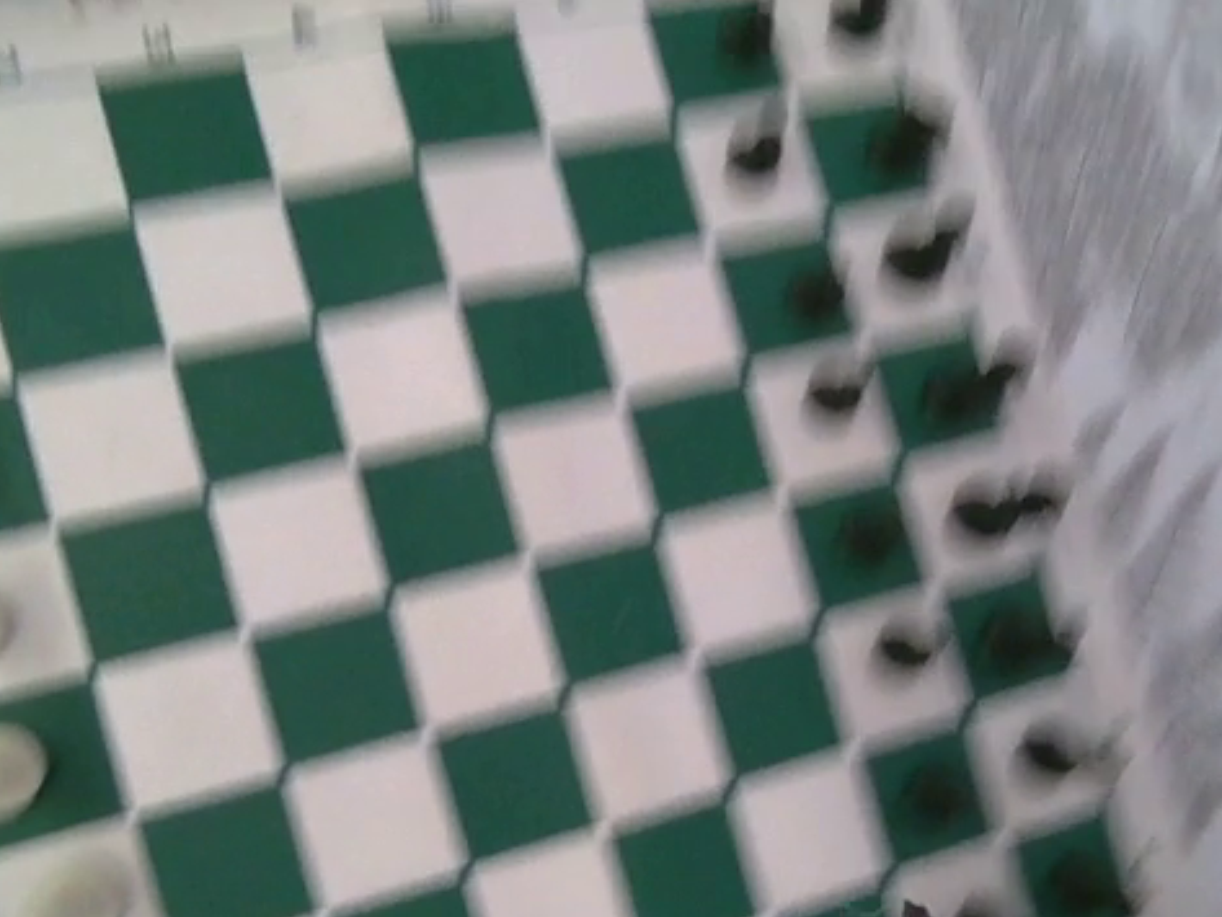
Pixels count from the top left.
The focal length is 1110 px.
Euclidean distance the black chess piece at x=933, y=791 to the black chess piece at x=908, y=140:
0.191 m
